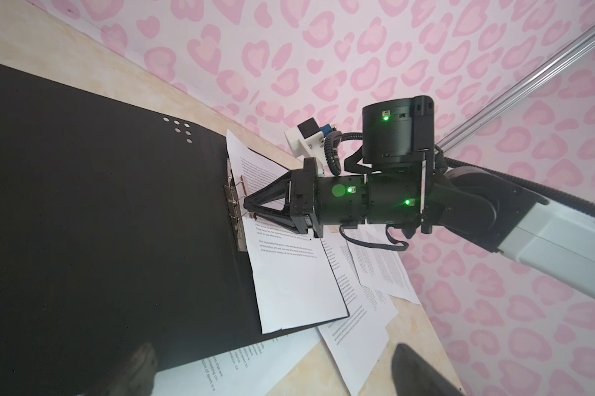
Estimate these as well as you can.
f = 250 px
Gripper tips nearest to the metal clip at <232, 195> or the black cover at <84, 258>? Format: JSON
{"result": "black cover"}

